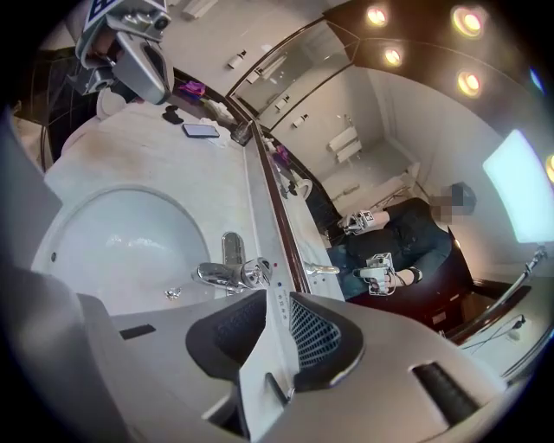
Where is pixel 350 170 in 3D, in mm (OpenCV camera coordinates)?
(1004, -728, 1625)

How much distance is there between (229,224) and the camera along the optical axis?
0.371 metres

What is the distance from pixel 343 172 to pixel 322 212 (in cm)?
65.2

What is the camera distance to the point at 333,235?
7.221ft

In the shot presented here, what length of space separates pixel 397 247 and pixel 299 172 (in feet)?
4.455

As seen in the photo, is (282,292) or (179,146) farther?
(179,146)

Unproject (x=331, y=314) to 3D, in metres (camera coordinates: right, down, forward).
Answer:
(0.031, 0.054, 0.064)

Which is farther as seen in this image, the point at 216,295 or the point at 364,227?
the point at 364,227

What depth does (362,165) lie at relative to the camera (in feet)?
4.994

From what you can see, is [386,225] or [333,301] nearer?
[333,301]

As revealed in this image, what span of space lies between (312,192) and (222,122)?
1.545 m

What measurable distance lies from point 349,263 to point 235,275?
0.809 metres

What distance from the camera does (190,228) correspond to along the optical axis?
29.3 cm

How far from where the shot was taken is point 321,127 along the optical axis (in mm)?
1173

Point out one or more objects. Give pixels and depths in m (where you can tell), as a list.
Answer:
- sink (103, 234)
- faucet (225, 274): 0.206 m

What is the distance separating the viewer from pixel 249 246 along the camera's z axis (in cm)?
38.3

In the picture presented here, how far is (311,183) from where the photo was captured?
1.621 m

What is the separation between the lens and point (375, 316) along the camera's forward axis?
0.166 ft
